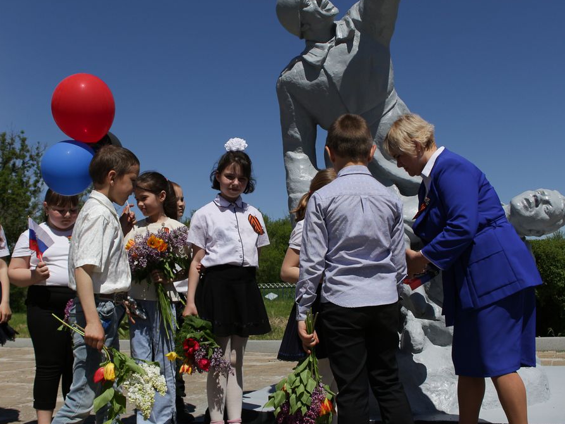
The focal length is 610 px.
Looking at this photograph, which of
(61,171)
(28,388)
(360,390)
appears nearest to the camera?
(360,390)

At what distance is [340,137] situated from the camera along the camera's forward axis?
9.67 feet

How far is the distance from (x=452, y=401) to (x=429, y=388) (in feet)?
0.52

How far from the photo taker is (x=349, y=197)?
2755mm

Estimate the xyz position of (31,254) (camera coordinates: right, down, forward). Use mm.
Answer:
(-1627, 276, 3891)

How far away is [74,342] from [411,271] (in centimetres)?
166

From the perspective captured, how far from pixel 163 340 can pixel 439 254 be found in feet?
6.20

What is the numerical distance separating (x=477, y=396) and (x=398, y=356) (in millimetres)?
1080

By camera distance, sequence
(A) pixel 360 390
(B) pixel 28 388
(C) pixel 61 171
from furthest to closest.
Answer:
(B) pixel 28 388
(C) pixel 61 171
(A) pixel 360 390

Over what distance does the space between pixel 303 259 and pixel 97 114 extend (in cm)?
161

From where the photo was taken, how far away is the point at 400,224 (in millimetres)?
2881

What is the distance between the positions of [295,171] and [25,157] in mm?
24421

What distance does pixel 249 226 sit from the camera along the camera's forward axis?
12.3ft

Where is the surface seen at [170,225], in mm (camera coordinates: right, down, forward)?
(-740, 90, 3998)

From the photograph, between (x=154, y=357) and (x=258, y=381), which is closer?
(x=154, y=357)

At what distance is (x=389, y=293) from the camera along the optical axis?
2742mm

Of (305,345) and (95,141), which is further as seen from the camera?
(95,141)

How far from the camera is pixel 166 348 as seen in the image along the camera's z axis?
12.6 ft

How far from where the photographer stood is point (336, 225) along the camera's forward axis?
9.06 feet

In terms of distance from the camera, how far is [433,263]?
2896 mm

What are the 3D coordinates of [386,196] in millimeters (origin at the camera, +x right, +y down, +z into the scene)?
(481, -71, 2825)

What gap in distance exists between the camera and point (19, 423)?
179 inches

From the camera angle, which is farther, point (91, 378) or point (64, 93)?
point (64, 93)
